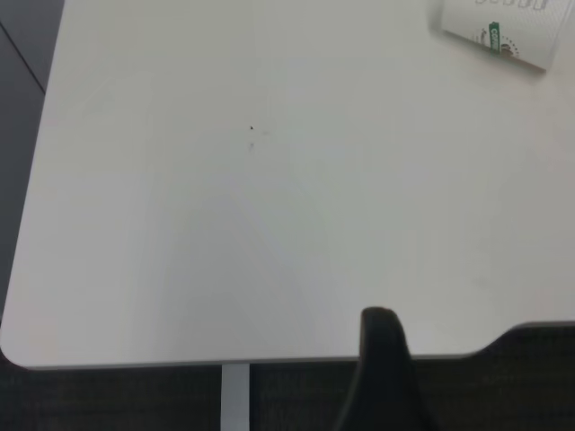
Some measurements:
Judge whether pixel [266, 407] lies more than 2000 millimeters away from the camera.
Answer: No.
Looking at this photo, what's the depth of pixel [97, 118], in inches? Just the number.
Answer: 22.8
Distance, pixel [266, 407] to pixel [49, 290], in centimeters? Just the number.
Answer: 80.5
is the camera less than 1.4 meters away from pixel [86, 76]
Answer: Yes.
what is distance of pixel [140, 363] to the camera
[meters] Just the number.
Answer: 0.471
